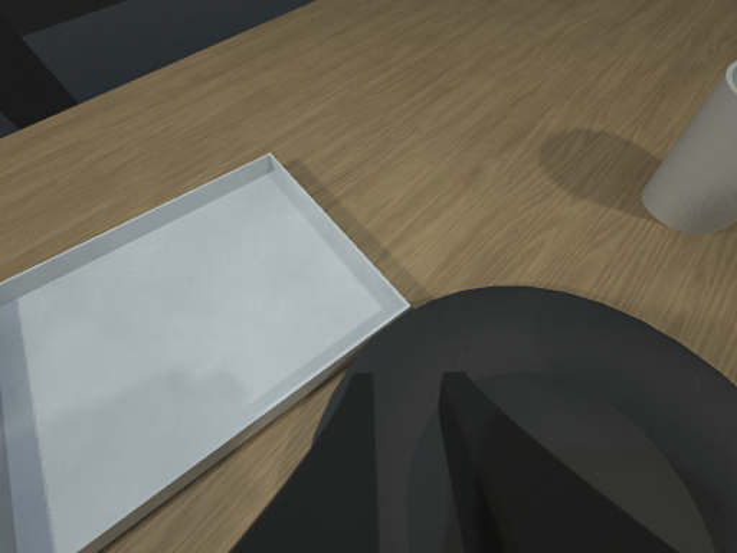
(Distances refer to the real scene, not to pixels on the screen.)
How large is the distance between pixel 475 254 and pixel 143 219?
10.11 inches

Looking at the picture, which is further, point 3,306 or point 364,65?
point 364,65

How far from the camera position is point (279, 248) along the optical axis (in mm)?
234

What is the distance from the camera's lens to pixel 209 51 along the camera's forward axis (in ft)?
1.350

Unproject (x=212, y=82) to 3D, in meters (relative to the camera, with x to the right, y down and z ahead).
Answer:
(-0.188, -0.234, 0.369)

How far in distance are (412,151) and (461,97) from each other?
4.10 inches

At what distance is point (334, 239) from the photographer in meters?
0.236

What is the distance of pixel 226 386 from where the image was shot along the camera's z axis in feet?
0.603

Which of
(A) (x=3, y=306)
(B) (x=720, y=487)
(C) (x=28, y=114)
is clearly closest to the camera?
(B) (x=720, y=487)

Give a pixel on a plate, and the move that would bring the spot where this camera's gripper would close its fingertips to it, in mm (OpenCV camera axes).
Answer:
(563, 396), offset (99, 37, 89)

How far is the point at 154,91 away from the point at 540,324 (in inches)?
18.64

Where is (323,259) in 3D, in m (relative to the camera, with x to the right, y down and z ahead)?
(-0.034, -0.012, 0.227)

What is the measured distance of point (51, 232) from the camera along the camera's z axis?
0.258 m

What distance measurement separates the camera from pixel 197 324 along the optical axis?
0.205 meters

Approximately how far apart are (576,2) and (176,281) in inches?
24.51

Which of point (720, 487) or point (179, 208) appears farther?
point (179, 208)

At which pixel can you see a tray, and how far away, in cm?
[170, 350], 19.7 cm

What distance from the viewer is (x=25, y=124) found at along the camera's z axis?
3.250 feet

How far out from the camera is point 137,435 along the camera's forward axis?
6.79 inches
